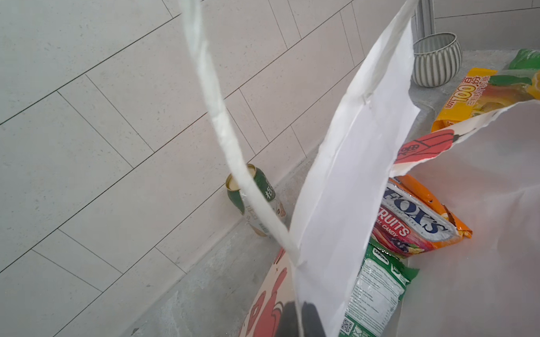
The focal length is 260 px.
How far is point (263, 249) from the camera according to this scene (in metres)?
0.455

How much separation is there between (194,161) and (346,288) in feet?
1.324

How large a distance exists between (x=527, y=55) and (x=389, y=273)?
1.535 ft

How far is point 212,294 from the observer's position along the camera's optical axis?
44.5 cm

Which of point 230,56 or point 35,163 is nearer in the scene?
point 35,163

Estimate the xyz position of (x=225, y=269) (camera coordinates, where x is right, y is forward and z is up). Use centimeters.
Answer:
(-7.4, 46.8, -16.2)

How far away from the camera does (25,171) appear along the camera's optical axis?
14.71 inches

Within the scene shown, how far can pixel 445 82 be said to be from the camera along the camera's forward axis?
52.7 centimetres

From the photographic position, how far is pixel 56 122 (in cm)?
37.3

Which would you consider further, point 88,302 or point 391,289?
point 88,302

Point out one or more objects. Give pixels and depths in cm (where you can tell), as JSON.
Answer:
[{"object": "cord handle", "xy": [207, 76]}, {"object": "red-orange packet", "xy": [416, 224], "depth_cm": 30.7}]

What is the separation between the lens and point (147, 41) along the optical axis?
1.295 ft

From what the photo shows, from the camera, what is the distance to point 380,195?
0.140 meters

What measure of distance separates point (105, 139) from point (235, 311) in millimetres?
301

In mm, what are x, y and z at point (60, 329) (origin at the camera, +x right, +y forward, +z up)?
(-325, 451, -235)

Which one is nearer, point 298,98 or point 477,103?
point 477,103

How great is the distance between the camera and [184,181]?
483mm

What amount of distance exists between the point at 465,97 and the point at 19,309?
0.727 m
